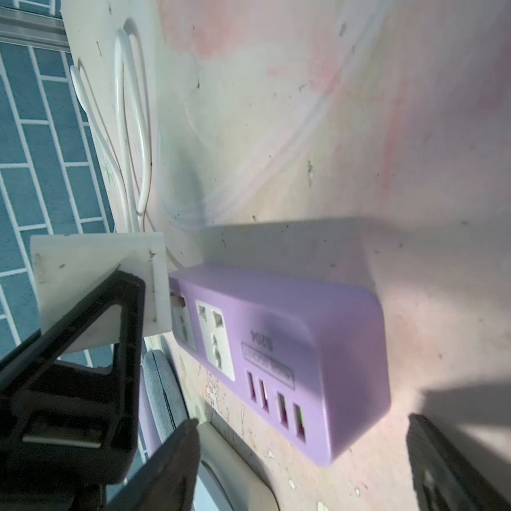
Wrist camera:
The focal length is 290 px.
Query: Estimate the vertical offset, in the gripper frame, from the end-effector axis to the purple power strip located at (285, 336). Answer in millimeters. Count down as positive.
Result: -29
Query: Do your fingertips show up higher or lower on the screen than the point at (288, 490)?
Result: higher
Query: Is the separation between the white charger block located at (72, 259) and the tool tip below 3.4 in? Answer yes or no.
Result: no
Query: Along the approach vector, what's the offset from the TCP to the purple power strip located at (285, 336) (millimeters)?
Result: 8
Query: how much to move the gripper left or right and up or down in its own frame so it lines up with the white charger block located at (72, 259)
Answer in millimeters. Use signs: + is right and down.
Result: -96, -35
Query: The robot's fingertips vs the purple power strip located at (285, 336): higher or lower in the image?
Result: lower
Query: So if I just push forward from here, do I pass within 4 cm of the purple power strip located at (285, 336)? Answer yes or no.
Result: yes
